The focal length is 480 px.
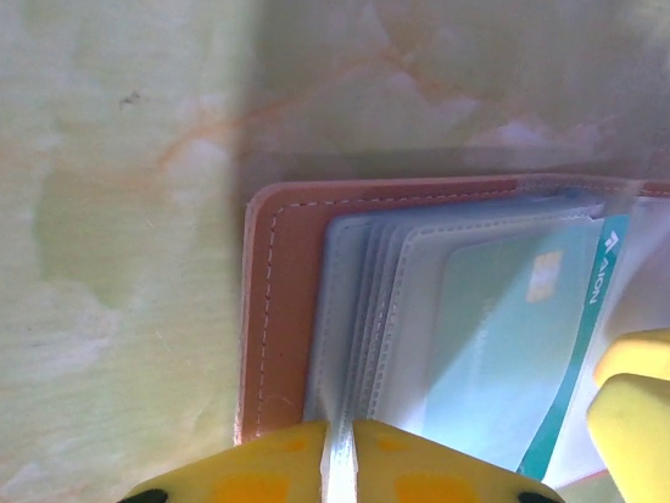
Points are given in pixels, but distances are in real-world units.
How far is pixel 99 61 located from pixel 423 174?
0.056 metres

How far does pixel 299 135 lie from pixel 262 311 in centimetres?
2.8

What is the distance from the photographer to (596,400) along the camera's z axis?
105 mm

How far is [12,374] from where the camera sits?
66 millimetres

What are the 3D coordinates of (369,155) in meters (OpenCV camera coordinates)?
(0.006, -0.016, 0.083)

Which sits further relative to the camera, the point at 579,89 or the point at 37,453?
the point at 579,89

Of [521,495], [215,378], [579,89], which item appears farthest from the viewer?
[579,89]

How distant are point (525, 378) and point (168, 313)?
8.4cm

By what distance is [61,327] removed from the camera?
0.067 meters

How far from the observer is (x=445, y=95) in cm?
8.6

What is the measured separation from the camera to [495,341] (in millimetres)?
102

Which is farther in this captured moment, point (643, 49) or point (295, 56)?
point (643, 49)

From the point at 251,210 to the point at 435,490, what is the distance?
1.89 inches

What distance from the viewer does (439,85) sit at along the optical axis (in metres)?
0.085

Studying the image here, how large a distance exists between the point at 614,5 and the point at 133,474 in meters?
0.131

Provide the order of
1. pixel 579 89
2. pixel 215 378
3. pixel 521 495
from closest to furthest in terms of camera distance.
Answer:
pixel 521 495, pixel 215 378, pixel 579 89

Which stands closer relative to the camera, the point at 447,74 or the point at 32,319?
the point at 32,319

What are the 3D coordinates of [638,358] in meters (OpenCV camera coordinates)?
(0.075, 0.026, 0.116)

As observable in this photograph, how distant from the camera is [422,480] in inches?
2.68

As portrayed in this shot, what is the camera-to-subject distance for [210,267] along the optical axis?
7.5cm

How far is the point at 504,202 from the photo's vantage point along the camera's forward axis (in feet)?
0.318

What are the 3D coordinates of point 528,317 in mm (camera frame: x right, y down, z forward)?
(42, 14, 104)
